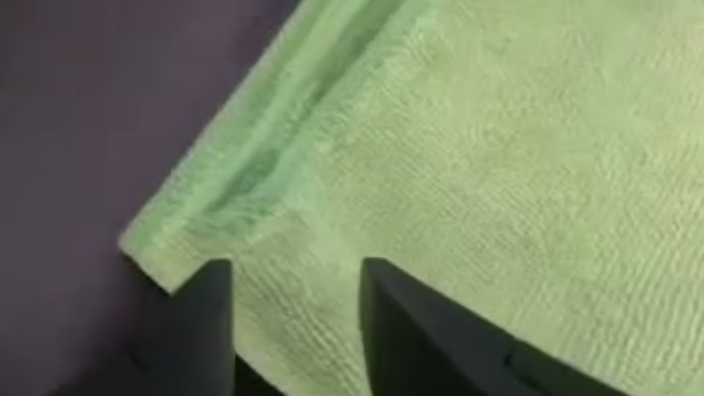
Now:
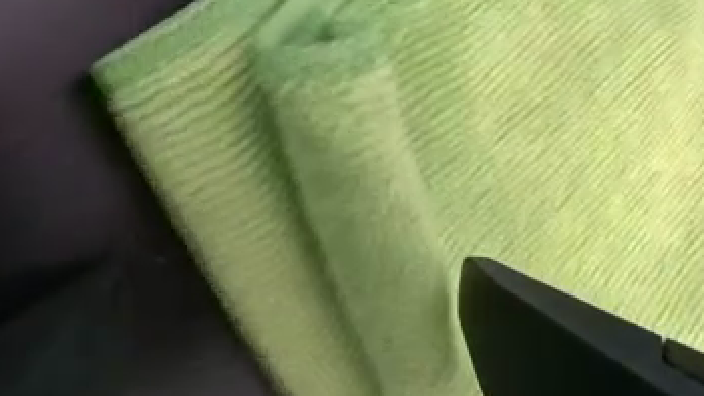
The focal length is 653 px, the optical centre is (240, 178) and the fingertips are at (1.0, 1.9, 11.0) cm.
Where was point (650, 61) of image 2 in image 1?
[637, 48]
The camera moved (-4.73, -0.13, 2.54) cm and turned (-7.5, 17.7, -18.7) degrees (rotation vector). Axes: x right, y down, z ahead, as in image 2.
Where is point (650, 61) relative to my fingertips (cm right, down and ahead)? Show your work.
Same point in image 1: (637, 48)
Lens distortion: small
With the camera's turn undone = (637, 48) rotated by (7.5, -17.7, 18.7) degrees = (436, 71)
Shift in x = 436 − 650 = -214 px
Pixels from centre = 436 − 240 = 196 px
Depth = (focal length × move right − pixels from centre × move ahead) / shift = (653 × (-4.73) − 196 × 2.54) / (-214) = (-3088.69 − 497.84) / (-214) = -3586.53 / (-214) = 16.8 cm
Right of the camera ≈ 10.7 cm
Down from the camera ≈ -3.1 cm
From the fingertips = (right, down, depth) − fingertips = (10.7, -3.1, 16.8) − (1.0, 1.9, 11.0) = (9.7, -5.0, 5.8) cm
If I closed now, would that point be between the fingertips? no
